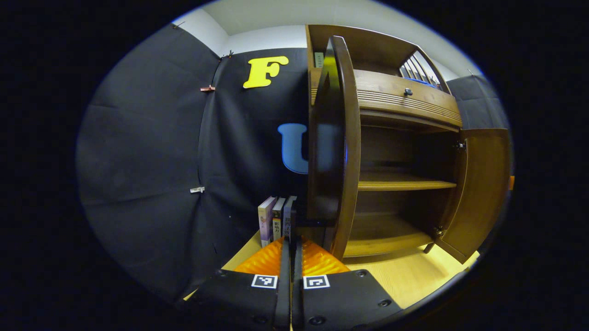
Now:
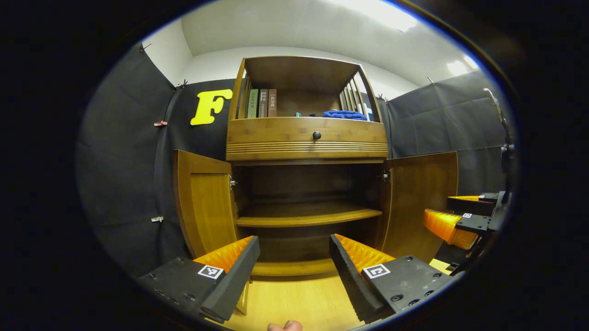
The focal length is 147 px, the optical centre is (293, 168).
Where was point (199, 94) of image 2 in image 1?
[250, 61]
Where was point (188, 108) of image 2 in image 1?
[239, 73]
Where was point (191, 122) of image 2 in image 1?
[244, 85]
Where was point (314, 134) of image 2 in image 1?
[406, 90]
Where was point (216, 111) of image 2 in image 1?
[272, 75]
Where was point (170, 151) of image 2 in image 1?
[218, 115]
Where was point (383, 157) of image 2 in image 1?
[458, 127]
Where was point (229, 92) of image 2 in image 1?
[284, 58]
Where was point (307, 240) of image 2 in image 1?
[369, 217]
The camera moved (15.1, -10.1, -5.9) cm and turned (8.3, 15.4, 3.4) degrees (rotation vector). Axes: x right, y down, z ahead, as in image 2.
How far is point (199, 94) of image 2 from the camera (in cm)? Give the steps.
Same point in image 1: (250, 61)
Lens distortion: too large to triangulate
Estimated depth ≈ 81.7 cm
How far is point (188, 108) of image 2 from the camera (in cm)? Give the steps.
Same point in image 1: (239, 73)
Lens distortion: too large to triangulate
Estimated depth ≈ 78.1 cm
